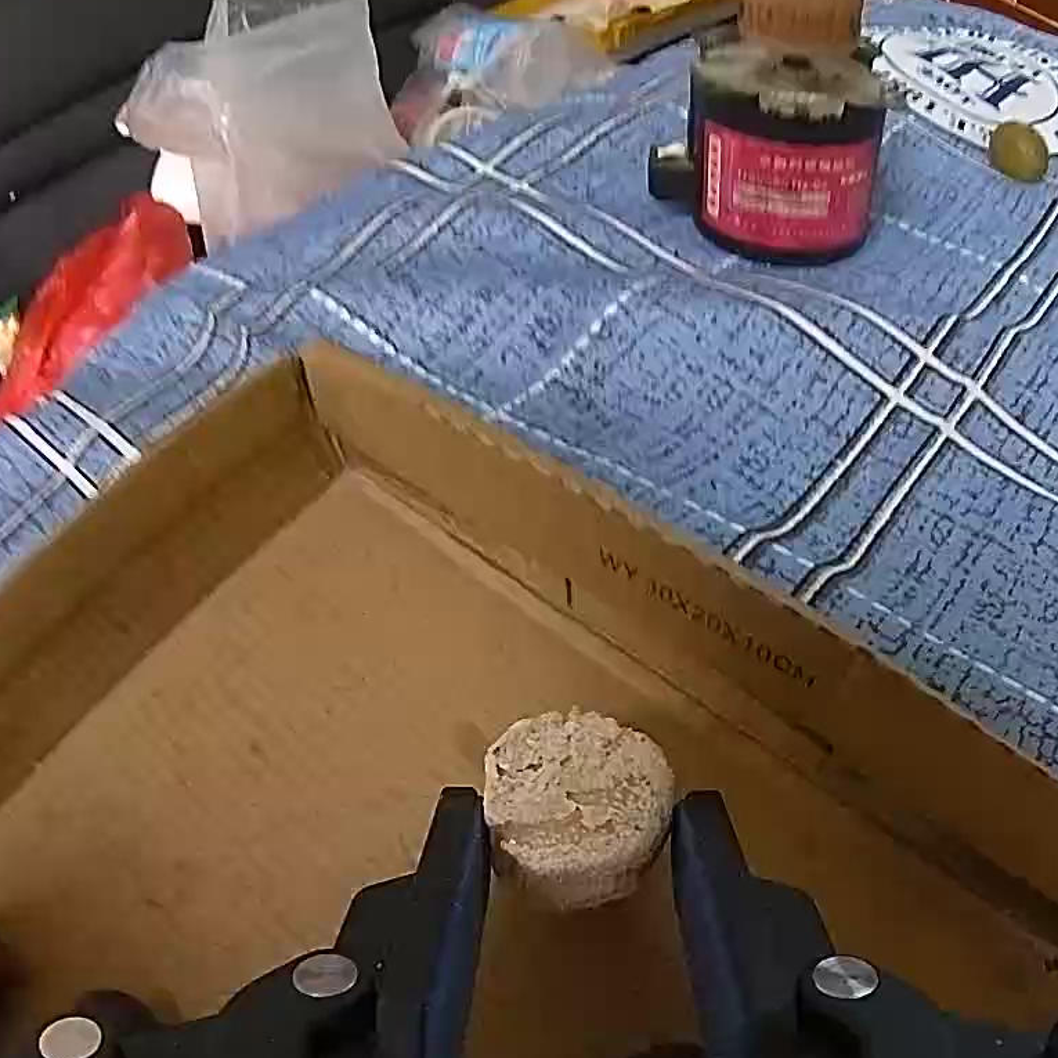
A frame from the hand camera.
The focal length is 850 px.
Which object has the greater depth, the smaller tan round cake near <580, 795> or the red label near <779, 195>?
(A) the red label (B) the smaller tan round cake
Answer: A
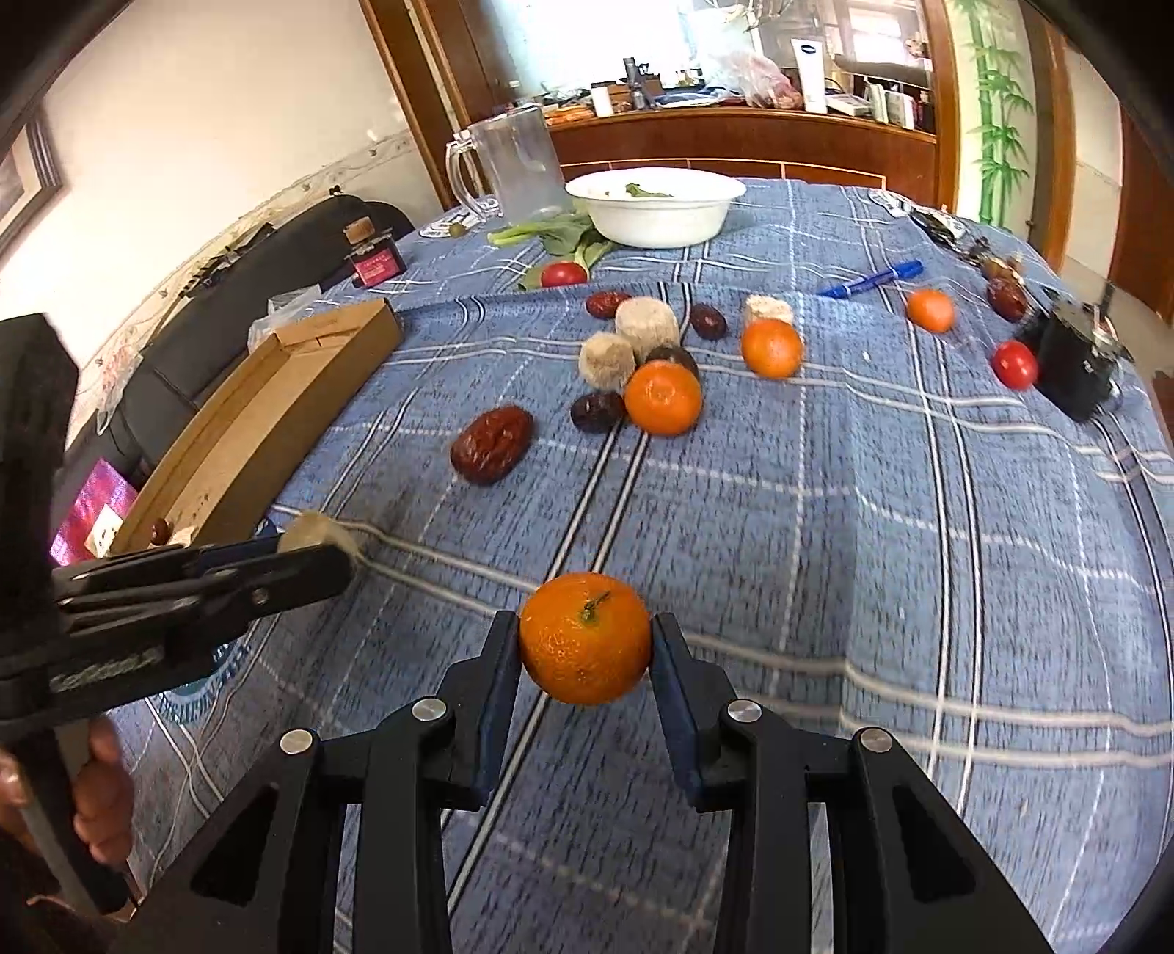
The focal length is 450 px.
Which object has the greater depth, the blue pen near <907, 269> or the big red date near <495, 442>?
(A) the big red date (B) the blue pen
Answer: B
